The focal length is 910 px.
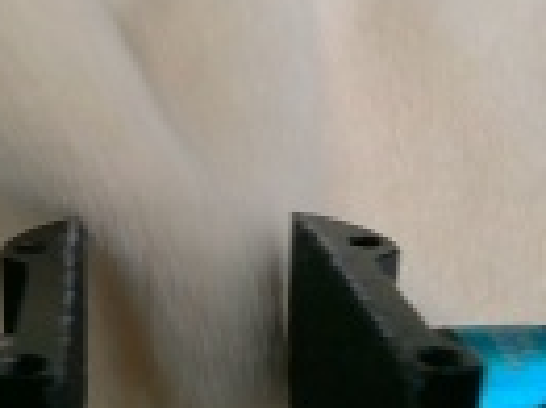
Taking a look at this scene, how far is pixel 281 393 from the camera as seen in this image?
12.0 cm

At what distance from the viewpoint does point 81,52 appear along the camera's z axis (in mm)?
112

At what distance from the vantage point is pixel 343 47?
0.193 meters

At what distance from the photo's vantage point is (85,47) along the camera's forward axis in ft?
0.372

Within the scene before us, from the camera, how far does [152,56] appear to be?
18.2cm

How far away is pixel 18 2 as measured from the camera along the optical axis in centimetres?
10.9

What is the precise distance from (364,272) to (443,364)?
1.7 cm

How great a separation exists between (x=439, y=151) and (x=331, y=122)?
21 mm

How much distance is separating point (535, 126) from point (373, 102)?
0.102 feet

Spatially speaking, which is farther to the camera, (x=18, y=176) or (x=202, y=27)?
(x=202, y=27)

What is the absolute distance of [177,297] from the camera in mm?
111

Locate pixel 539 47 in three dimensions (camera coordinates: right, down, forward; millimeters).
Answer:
(53, -31, 200)

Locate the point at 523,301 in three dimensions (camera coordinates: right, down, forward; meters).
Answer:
(0.042, 0.017, 0.167)

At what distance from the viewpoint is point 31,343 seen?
0.248 feet

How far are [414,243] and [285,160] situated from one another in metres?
0.028

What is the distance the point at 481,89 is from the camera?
193 millimetres

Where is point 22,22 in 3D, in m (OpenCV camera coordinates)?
(-0.030, -0.022, 0.108)

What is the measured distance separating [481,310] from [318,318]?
0.236 ft

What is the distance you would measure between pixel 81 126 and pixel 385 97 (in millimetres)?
93
